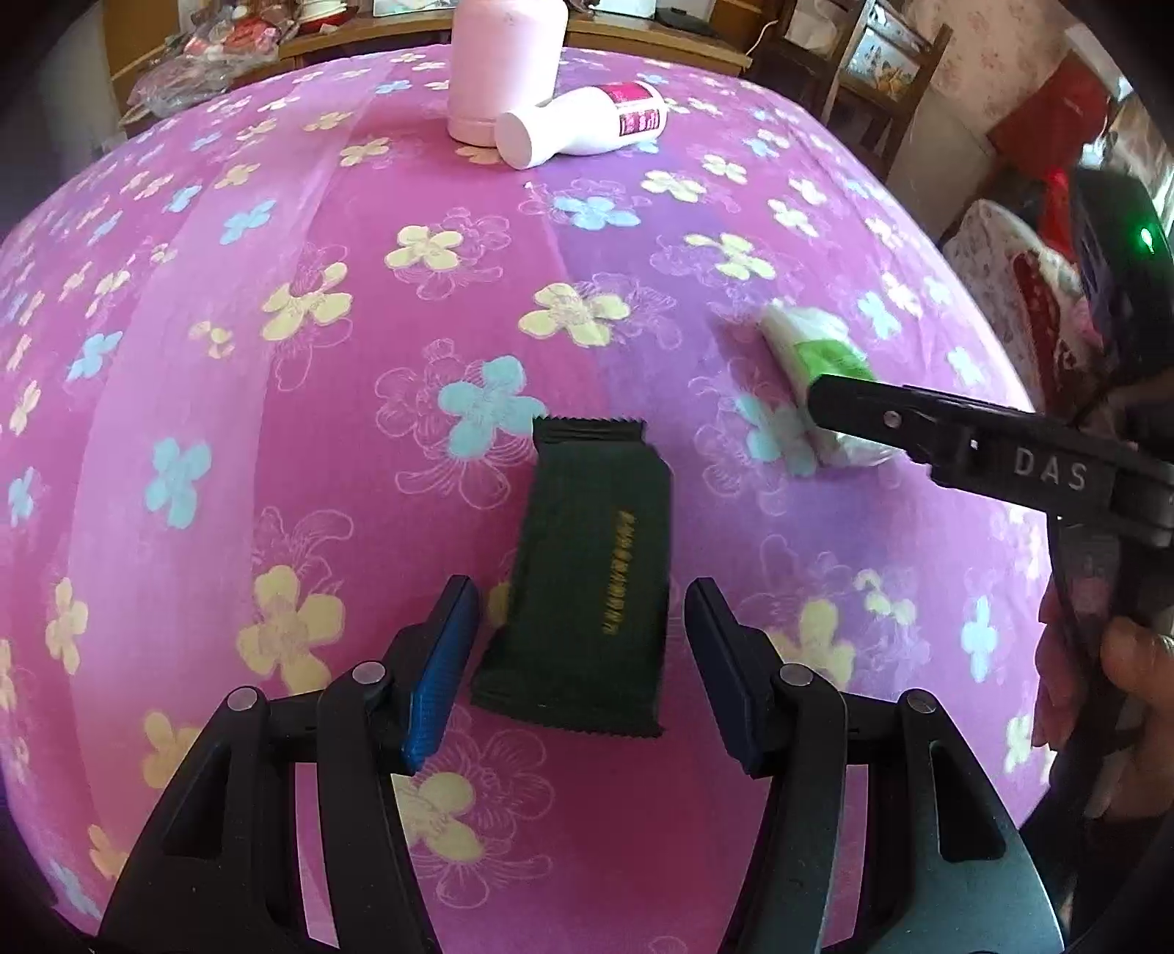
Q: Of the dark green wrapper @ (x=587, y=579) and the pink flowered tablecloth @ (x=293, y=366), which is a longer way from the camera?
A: the pink flowered tablecloth
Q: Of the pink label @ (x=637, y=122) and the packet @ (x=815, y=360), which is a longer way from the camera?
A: the pink label
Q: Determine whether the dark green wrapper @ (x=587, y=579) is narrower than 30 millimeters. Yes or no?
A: no
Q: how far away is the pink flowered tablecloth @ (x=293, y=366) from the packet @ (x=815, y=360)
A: approximately 20.9 centimeters
